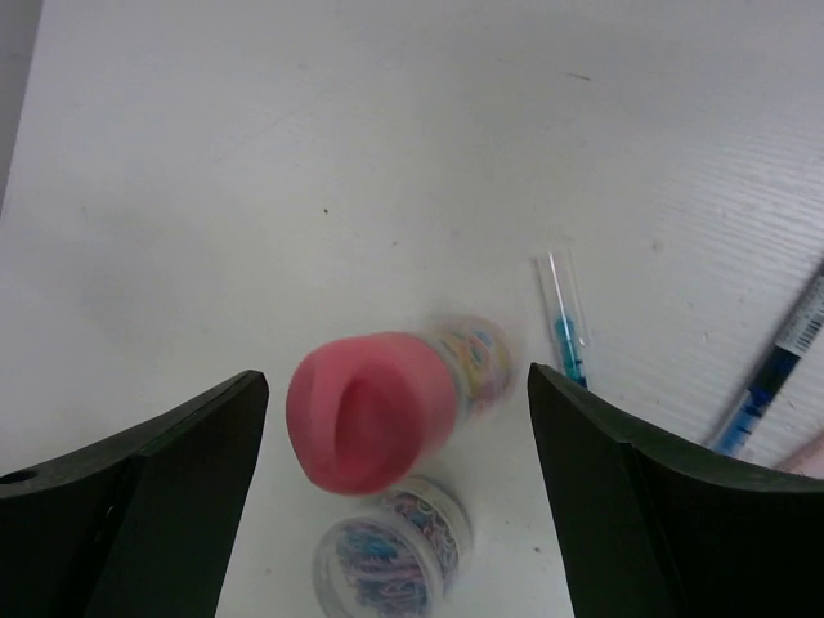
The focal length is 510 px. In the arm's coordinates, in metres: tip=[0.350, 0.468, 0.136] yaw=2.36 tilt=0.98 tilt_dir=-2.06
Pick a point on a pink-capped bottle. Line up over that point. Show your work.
Pink-capped bottle: pixel (375, 410)
Spot straight below the gripper: (396, 378)
Offset right in the picture ≈ 0.004 m
Offset up in the picture ≈ -0.006 m
Picture right, in the arm's axes = (cos(yaw), sin(yaw)) = (cos(2.36), sin(2.36)) = (-0.710, 0.704)
Picture up, in the arm's axes = (-sin(yaw), cos(yaw)) = (-0.704, -0.710)
Move = offset right * picture right + offset up * picture up = 0.004 * (-0.710, 0.704) + (-0.006) * (-0.704, -0.710) = (0.001, 0.007) m
Target = tip + move = (0.350, 0.468) + (0.001, 0.007) = (0.351, 0.475) m
Length of the move = sqrt(0.001^2 + 0.007^2) = 0.007 m
Lined up before moving (within 0.02 m)? 0.007 < 0.02, so yes
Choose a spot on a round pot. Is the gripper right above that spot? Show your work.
Round pot: pixel (393, 567)
Spot straight below the gripper: (396, 378)
Offset right in the picture ≈ -0.034 m
Offset up in the picture ≈ -0.088 m
Picture right, in the arm's axes = (cos(yaw), sin(yaw)) = (cos(2.36), sin(2.36)) = (-0.710, 0.704)
Picture up, in the arm's axes = (-sin(yaw), cos(yaw)) = (-0.704, -0.710)
Move = offset right * picture right + offset up * picture up = -0.034 * (-0.710, 0.704) + (-0.088) * (-0.704, -0.710) = (0.086, 0.039) m
Target = tip + move = (0.350, 0.468) + (0.086, 0.039) = (0.436, 0.507) m
Length of the move = sqrt(0.086^2 + 0.039^2) = 0.094 m
Lined up (within 0.02 m)? 0.094 >= 0.02, so no
